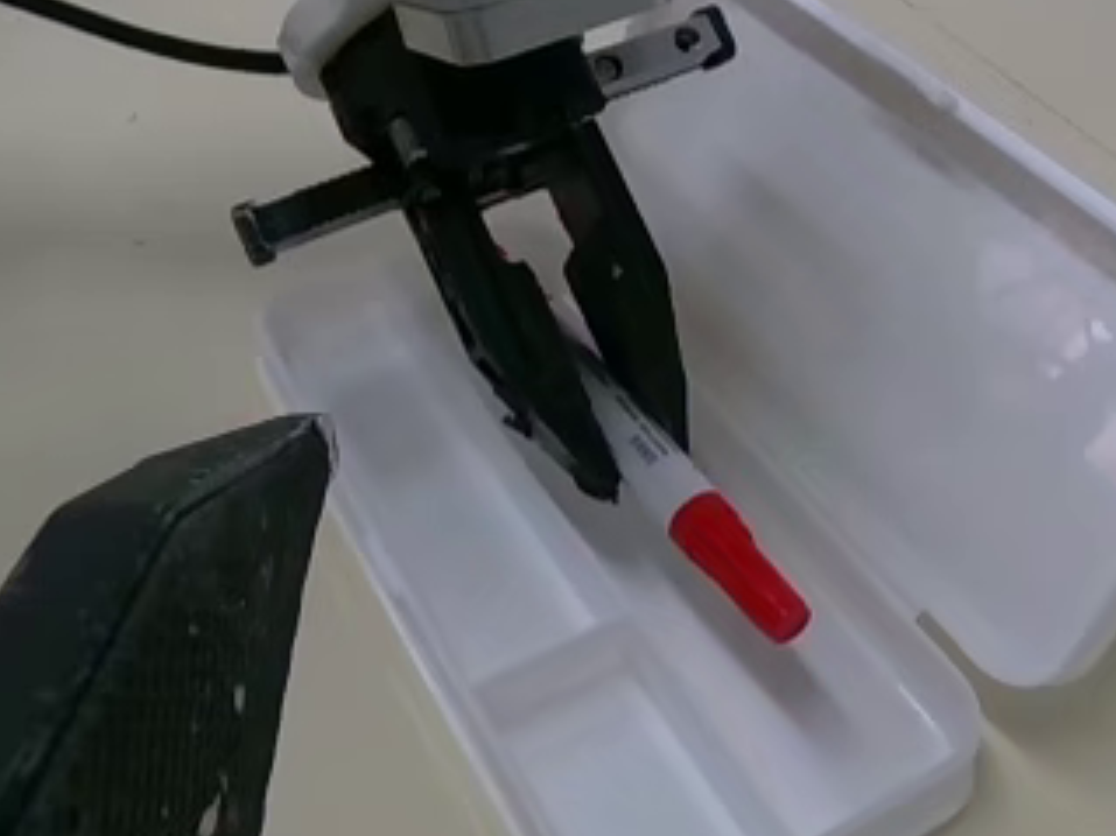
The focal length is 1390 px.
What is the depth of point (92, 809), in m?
0.063
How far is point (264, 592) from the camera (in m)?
0.087
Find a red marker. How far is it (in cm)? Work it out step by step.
Position in the image: (666, 484)
Endpoints: (592, 405), (799, 628)
Apparent size = √((799 - 592)² + (628 - 405)²) = 304 px
Real size ≈ 6.3 cm
Distance from the camera = focal length × real size / apparent size = 1390 × 6.3 / 304 = 28.8 cm
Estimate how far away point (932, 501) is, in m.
0.282
